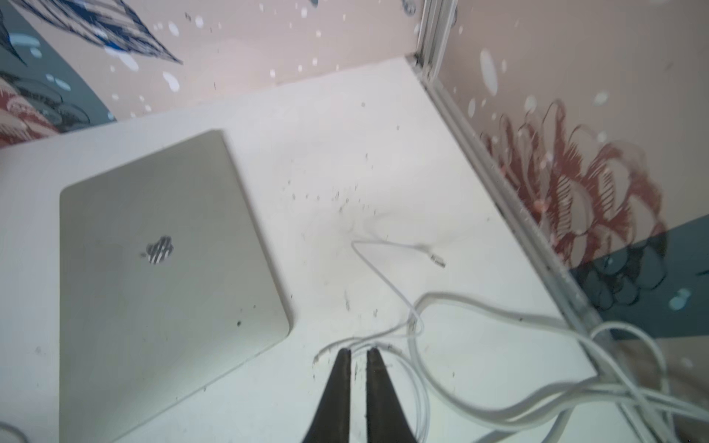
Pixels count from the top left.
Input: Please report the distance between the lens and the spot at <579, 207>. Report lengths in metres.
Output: 0.314 m.
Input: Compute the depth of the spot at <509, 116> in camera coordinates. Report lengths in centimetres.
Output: 37.6 cm.
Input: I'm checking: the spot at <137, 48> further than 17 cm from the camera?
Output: Yes.
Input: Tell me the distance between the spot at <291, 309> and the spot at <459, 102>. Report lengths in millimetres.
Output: 448 mm.
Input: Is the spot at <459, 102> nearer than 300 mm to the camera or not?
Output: No.
